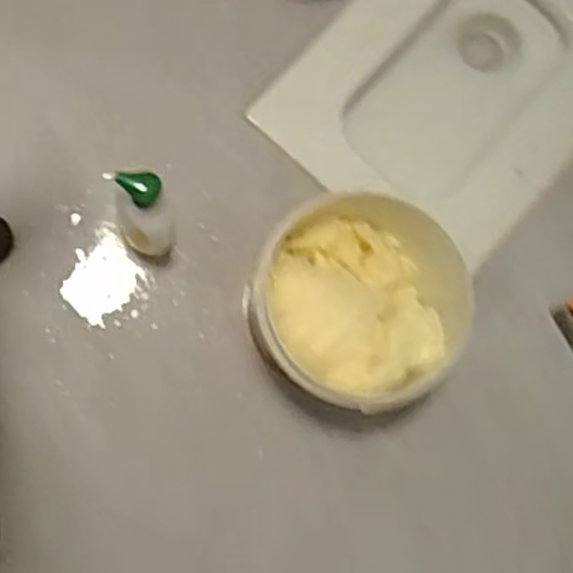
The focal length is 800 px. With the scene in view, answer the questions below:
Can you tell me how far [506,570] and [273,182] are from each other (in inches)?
24.28

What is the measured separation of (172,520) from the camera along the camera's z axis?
121.0 centimetres

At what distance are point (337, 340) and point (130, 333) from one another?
1.141ft

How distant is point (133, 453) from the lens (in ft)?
4.000

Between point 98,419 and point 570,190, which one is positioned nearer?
point 98,419

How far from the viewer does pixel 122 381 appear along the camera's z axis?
1220mm

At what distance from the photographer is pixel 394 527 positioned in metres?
1.206

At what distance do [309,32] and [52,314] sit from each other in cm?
60.8

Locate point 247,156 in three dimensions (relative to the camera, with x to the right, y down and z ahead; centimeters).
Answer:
(-6.2, -20.4, 125.2)

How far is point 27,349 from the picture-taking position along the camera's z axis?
1.187 m

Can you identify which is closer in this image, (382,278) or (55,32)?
(382,278)

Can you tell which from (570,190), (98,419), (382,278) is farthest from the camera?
(570,190)

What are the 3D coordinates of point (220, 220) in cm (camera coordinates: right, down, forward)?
(-10.4, -10.3, 124.8)

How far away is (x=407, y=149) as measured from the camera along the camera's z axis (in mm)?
1338

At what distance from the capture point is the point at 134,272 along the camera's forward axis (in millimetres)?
1214

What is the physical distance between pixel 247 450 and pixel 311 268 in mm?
316

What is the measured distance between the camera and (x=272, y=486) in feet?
4.020

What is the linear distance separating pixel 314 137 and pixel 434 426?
465 mm

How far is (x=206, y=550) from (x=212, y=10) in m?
0.840

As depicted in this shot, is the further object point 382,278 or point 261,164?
point 261,164

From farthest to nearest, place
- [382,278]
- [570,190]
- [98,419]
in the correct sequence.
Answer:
[570,190] → [98,419] → [382,278]

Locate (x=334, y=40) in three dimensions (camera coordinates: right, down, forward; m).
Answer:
(0.076, -0.397, 1.295)

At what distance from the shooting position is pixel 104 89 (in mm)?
1235
